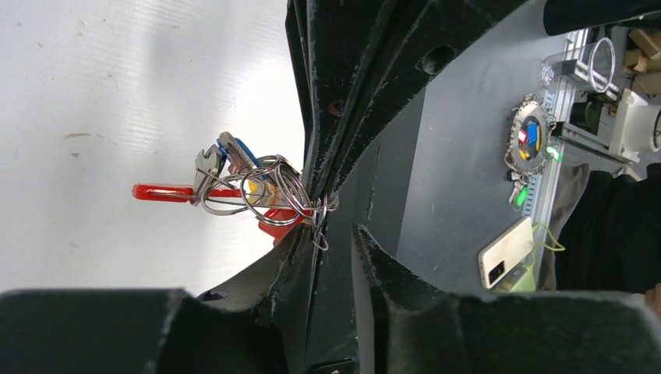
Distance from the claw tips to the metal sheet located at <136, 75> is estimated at 26 centimetres.
